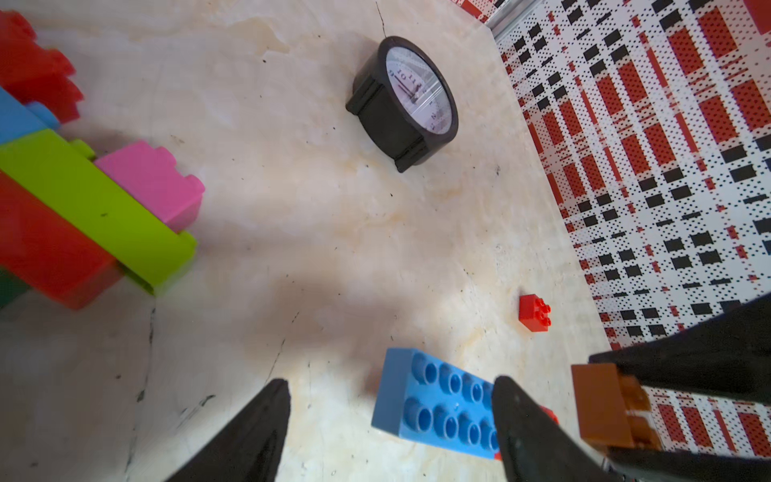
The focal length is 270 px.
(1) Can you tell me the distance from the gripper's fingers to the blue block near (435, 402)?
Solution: 3.5 cm
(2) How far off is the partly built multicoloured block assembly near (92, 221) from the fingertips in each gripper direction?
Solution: 11.0 cm to the left, then 4.8 cm up, then 2.9 cm forward
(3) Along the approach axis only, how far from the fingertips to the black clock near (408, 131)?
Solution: 18.7 cm
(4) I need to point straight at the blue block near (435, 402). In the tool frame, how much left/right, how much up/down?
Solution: 2.0 cm to the right, then 2.6 cm down
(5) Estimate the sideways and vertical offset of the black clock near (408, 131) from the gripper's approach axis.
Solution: 1.7 cm to the right, then 5.9 cm up
